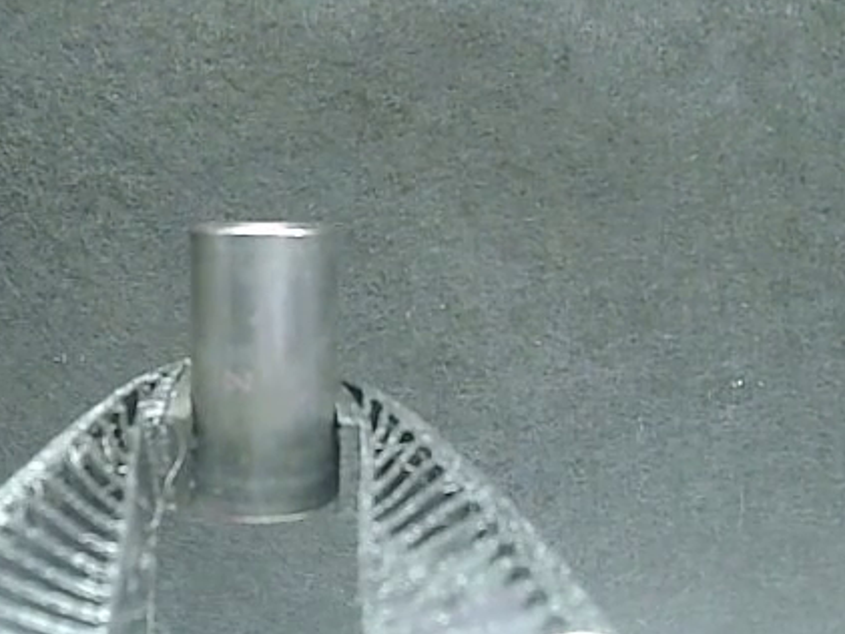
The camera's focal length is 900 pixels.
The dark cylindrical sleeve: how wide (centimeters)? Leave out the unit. 1.8
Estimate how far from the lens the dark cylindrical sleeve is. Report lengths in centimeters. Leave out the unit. 11.2
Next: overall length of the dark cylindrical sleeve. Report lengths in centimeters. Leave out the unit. 3.8
